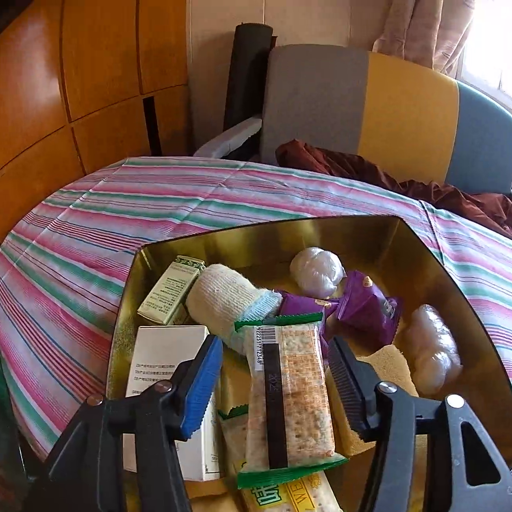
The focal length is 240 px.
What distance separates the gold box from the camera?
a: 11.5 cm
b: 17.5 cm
b
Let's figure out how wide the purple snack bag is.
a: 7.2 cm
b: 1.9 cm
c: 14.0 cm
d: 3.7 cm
d
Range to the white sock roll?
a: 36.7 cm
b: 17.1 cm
b
